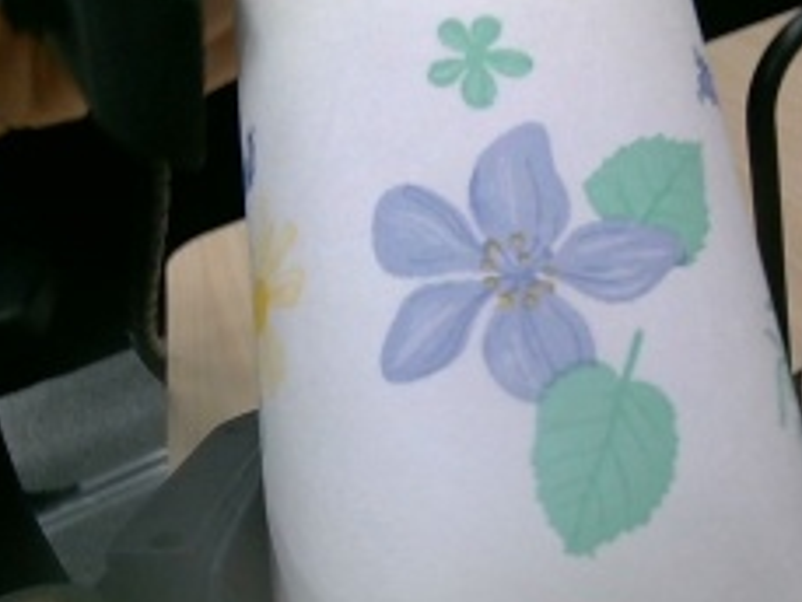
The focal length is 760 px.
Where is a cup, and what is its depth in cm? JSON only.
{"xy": [527, 425], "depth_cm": 5.3}
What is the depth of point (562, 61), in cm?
5.9
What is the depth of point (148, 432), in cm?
142.3
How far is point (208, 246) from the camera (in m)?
0.441
